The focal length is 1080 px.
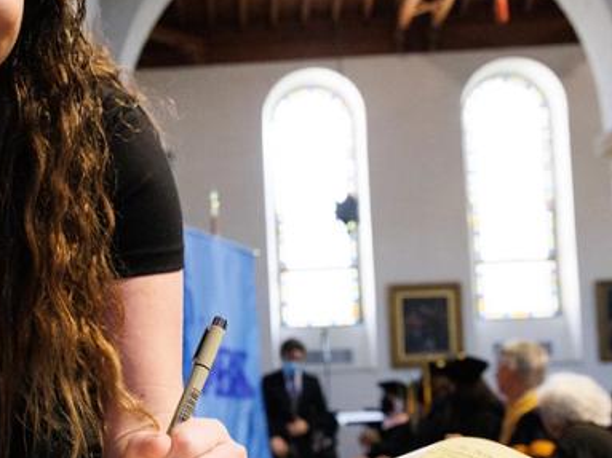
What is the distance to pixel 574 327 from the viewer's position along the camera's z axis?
50.6 ft

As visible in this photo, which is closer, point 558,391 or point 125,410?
point 125,410

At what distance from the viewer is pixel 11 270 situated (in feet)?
3.73

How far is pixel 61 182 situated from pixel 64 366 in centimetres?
20

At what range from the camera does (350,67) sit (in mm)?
15554

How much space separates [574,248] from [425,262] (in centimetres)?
205

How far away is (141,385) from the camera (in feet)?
3.68

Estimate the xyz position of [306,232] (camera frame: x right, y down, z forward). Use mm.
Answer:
(-24, 59, 15436)

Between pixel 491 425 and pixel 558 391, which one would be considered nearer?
pixel 558 391

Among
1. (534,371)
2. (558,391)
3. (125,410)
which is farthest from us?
(534,371)

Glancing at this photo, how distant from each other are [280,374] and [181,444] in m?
8.54

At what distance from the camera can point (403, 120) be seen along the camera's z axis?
15.5 m

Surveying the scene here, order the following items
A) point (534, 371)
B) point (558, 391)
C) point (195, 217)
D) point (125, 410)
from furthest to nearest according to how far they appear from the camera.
point (195, 217) → point (534, 371) → point (558, 391) → point (125, 410)

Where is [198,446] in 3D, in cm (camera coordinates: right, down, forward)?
(-9, 18, 87)

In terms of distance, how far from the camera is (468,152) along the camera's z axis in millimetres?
15956

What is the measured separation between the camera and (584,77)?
15817 mm

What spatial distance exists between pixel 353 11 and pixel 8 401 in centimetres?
1479

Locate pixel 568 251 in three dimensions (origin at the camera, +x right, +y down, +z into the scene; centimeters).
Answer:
(355, 35, 1566)

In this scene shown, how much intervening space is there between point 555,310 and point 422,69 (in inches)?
150

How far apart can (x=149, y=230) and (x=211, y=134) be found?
45.9 ft

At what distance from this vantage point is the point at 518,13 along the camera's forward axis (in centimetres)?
1561

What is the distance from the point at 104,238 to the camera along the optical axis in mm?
1170

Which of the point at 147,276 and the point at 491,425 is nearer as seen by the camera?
the point at 147,276
